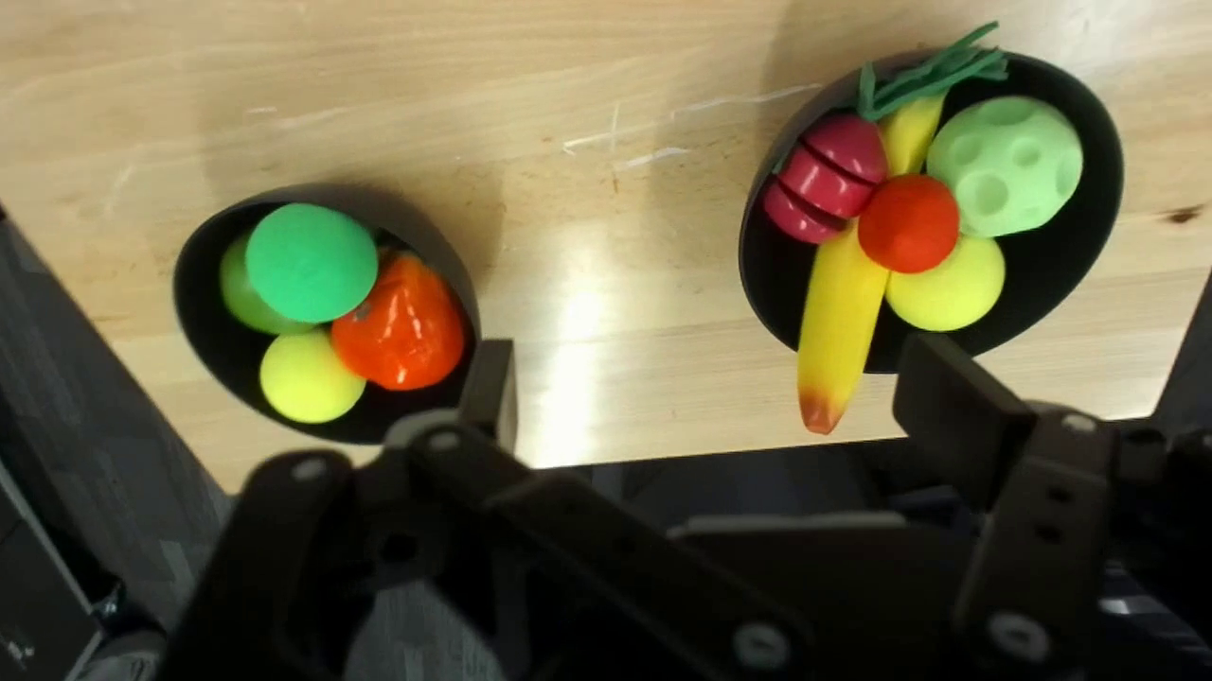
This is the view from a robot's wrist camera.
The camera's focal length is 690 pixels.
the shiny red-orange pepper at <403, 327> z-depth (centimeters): 38.1
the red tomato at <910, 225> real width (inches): 1.7
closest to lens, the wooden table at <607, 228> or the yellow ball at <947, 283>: yellow ball
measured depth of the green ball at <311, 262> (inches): 13.0
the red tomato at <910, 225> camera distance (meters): 0.311
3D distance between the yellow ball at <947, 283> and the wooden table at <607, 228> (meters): 0.187
